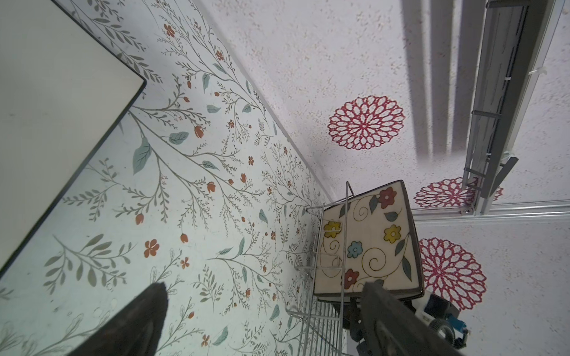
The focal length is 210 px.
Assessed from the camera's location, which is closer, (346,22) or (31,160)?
(31,160)

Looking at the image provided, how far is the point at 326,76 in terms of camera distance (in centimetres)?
44.8

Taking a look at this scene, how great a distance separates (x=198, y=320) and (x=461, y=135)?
0.64m

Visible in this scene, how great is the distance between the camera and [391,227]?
0.42 metres

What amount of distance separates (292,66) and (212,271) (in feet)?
1.26

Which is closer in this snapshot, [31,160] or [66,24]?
[31,160]

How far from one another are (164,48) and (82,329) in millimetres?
287

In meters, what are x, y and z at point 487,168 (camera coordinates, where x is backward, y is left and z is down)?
(-0.421, -0.366, -0.016)

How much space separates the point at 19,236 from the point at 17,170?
0.04 metres

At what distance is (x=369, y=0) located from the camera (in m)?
0.34

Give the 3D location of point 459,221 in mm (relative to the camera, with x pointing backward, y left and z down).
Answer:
(-770, -580, 137)

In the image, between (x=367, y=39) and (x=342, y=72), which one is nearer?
(x=367, y=39)

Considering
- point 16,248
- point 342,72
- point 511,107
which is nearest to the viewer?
point 16,248

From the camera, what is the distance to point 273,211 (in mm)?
421

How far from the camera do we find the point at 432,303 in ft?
1.11

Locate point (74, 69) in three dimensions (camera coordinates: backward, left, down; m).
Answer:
(-0.168, 0.188, -0.091)

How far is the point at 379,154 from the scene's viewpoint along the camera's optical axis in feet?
2.03

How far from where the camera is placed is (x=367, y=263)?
41.3cm

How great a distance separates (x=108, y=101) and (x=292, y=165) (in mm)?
390

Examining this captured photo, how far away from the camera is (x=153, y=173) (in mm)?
219

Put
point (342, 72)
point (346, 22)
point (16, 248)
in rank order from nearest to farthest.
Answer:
point (16, 248)
point (346, 22)
point (342, 72)

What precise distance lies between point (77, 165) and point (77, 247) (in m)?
0.06

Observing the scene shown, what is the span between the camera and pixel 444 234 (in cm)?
77.9
